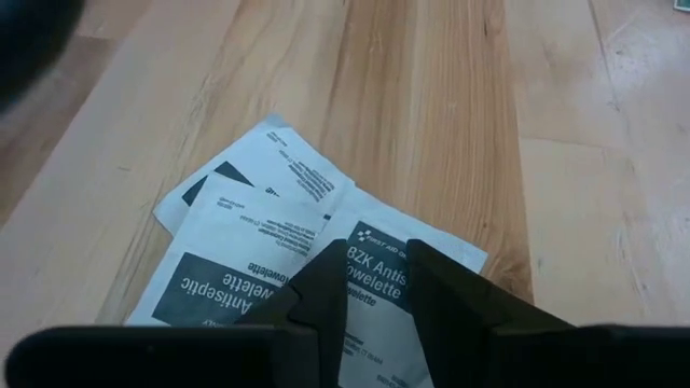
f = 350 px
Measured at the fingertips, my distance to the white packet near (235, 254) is 1.8 inches.
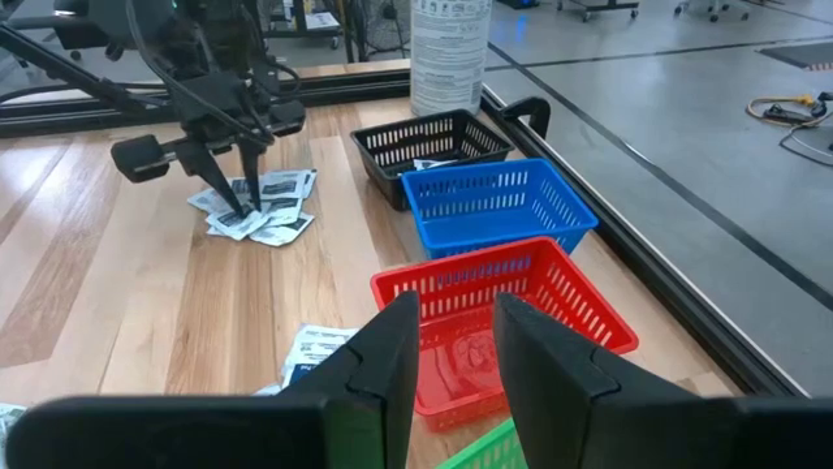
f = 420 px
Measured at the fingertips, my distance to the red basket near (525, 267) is 10.0 inches.
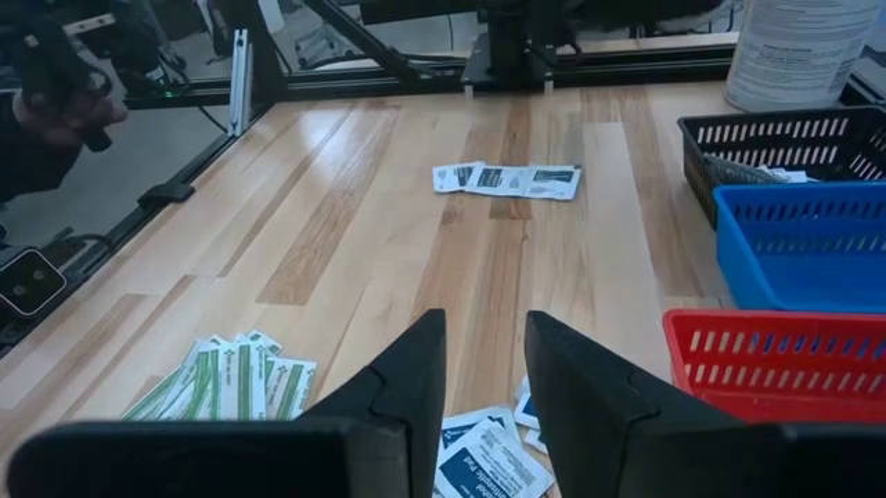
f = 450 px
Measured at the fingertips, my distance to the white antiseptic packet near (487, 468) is 6.3 inches.
